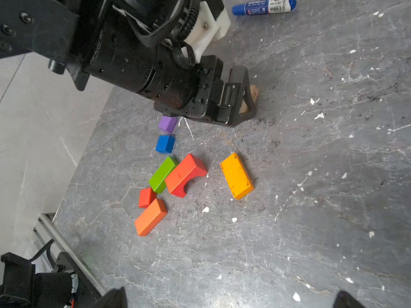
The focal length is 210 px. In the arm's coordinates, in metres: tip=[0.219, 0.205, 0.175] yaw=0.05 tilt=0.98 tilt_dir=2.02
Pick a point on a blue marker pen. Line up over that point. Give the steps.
Blue marker pen: at (264, 5)
Going straight down, the gripper lands at: (304, 283)
Gap right in the image ≈ -0.002 m
Gap up in the image ≈ 0.404 m
Image right, in the arm's axes = (cos(yaw), sin(yaw)) = (cos(0.05), sin(0.05)) = (0.999, 0.050)
Image up, in the arm's axes = (-sin(yaw), cos(yaw)) = (-0.050, 0.999)
Move = gap right × image right + gap up × image up = -0.002 × (0.999, 0.050) + 0.404 × (-0.050, 0.999) = (-0.022, 0.403) m
Target = tip + move = (0.219, 0.205) + (-0.022, 0.403) = (0.197, 0.608) m
Length of the move = √((-0.022)² + 0.403²) = 0.404 m
Lined up before the move (within 0.02 m)? 0.404 ≥ 0.02, so no
